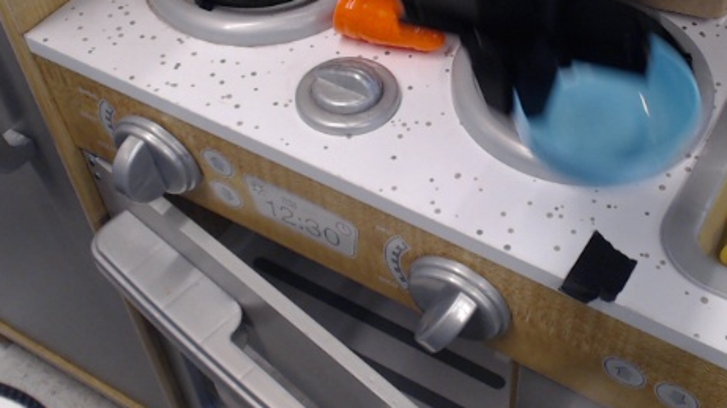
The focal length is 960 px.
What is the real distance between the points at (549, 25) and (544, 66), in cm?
2.1
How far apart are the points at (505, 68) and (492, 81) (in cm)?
0.7
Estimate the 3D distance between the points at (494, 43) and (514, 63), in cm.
3.4
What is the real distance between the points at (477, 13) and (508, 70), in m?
0.04
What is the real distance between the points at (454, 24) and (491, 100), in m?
0.04
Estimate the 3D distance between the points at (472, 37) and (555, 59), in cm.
3.3
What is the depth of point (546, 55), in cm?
35.8
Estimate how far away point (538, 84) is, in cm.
37.0
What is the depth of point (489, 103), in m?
0.39
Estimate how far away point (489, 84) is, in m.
0.38
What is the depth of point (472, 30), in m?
0.37
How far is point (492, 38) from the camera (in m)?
0.36
